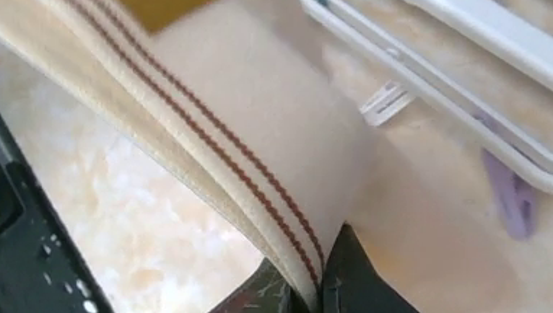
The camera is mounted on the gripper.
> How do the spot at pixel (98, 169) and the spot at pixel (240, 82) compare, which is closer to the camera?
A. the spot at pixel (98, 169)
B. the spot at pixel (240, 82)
B
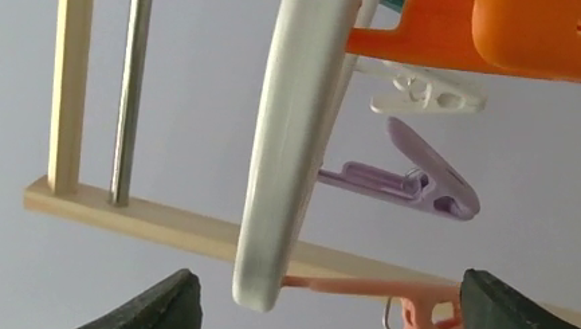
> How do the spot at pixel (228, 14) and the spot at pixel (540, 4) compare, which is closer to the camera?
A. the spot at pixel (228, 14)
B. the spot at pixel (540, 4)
B
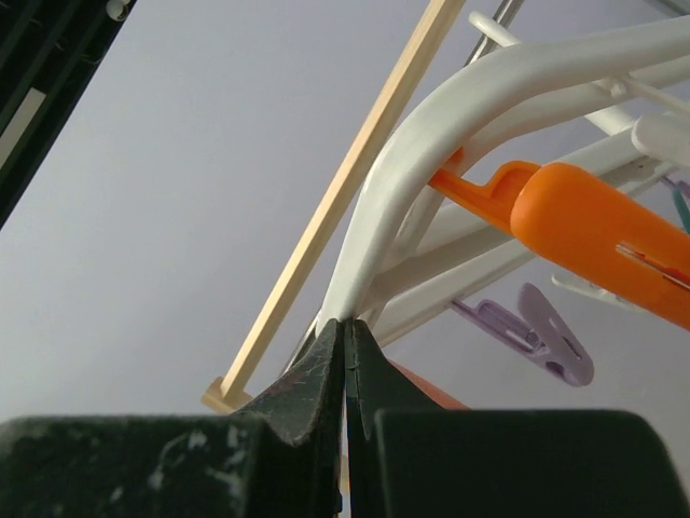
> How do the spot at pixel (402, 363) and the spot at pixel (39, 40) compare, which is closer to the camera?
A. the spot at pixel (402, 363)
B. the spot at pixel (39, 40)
A
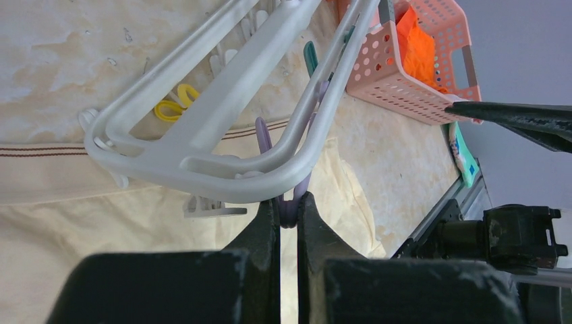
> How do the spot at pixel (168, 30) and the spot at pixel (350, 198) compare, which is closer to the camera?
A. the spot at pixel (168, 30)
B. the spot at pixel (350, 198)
A
